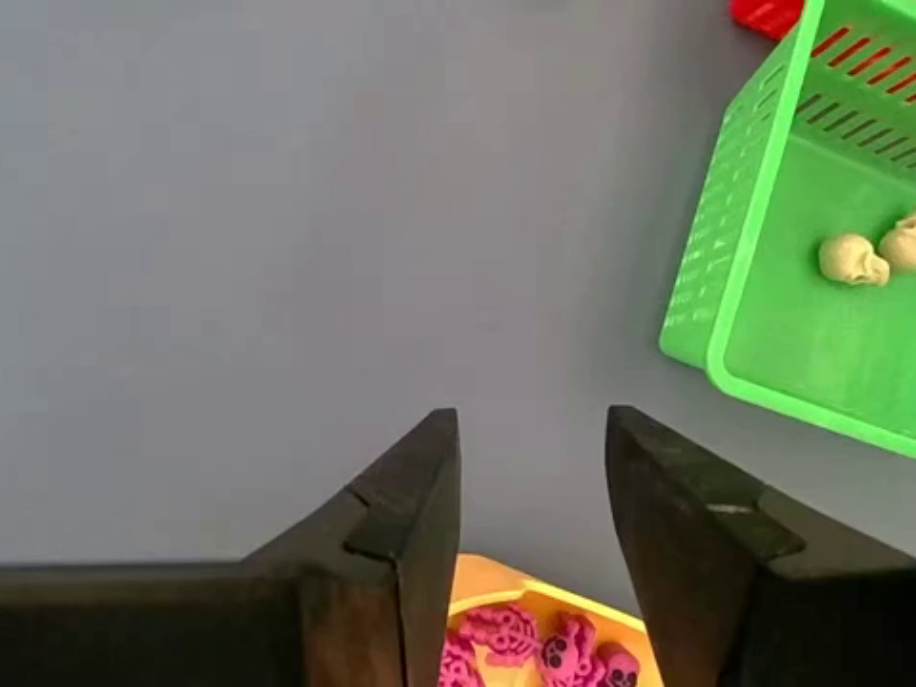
Gust hitting the green basket located at 892,115 on its centre-facing side: would it move right or left in the photo? right
The cream skull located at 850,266 lands on which side, right or left, if the image is flipped side-to-side? left
